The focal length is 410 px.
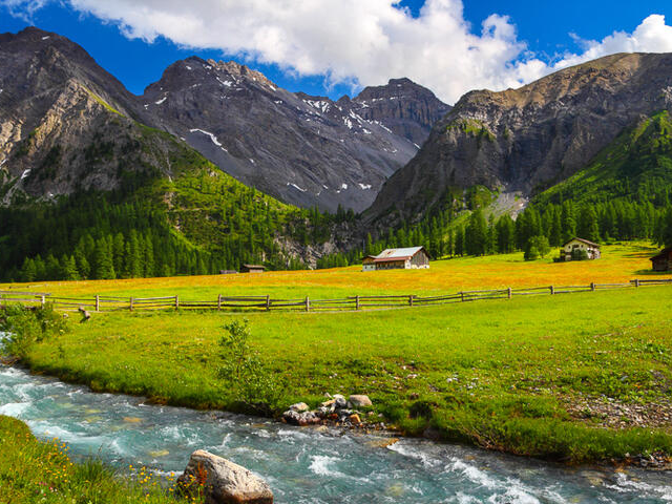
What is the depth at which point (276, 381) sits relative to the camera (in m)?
21.1

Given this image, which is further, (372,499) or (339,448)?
(339,448)

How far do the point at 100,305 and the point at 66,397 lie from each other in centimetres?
3288

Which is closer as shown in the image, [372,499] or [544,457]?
[372,499]

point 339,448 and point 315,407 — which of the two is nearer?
point 339,448

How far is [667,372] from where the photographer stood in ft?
60.0

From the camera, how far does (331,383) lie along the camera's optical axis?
67.3ft

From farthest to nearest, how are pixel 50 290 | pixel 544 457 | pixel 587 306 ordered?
pixel 50 290 > pixel 587 306 > pixel 544 457

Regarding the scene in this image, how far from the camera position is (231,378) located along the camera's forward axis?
66.4ft

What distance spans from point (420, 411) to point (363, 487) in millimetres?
5399

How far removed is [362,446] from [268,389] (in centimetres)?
586

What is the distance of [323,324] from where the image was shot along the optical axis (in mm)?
35243

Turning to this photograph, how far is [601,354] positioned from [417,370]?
972cm

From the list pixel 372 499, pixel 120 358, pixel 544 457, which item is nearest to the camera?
pixel 372 499

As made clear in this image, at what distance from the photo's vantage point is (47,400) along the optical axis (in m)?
20.9

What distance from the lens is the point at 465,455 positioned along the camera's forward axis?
1428cm

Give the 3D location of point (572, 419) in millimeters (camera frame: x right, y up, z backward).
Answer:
(8841, -6270, -15073)

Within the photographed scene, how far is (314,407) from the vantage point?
1842cm

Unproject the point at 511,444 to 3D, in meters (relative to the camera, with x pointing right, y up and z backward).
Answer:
(6.22, -6.83, -14.33)

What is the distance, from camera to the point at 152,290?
7732 centimetres

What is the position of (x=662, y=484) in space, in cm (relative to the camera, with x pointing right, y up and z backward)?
(944, -675, -1163)

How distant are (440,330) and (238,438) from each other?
61.7 feet

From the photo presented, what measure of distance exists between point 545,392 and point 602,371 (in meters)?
3.79
